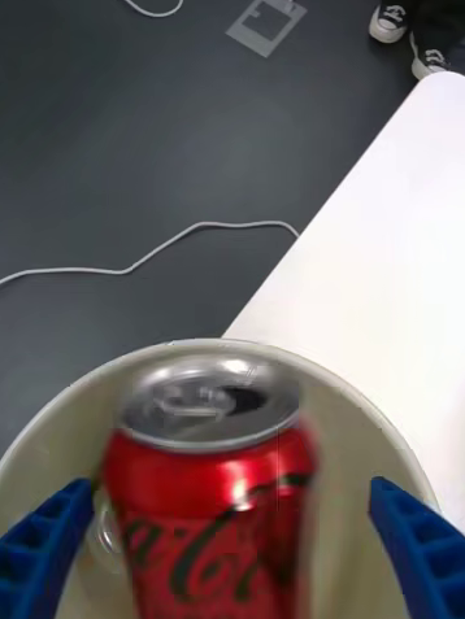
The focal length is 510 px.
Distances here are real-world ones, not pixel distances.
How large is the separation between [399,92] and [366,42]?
20.5 cm

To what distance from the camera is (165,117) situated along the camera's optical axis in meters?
1.495

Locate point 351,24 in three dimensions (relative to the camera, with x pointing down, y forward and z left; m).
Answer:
(-0.880, 1.632, -0.367)

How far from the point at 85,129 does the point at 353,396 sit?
1439 mm

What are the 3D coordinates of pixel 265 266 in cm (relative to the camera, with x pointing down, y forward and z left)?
(-11.0, 134.6, -8.7)

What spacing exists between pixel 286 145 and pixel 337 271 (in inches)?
41.00

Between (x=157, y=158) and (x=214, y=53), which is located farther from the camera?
(x=214, y=53)

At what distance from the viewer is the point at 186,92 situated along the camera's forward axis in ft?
5.011

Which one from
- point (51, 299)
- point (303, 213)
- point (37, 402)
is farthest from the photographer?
point (303, 213)

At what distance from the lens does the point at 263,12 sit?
1.639m

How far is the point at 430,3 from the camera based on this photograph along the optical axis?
56.33 inches

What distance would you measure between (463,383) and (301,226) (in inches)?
37.18

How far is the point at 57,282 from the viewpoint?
131.4 cm

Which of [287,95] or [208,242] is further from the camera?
[287,95]

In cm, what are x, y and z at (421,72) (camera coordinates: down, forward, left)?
(-68.8, 152.3, -54.9)

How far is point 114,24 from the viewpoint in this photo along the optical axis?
5.270ft

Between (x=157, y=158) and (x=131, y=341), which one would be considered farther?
(x=157, y=158)

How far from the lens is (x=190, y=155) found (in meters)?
1.455

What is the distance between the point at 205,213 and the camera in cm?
139.3

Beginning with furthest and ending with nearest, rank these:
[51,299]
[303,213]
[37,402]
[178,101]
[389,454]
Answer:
[178,101] > [303,213] > [51,299] > [37,402] > [389,454]

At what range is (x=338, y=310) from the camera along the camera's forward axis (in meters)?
0.508

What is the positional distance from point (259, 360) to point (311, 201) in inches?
48.59

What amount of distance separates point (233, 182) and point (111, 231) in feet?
1.175
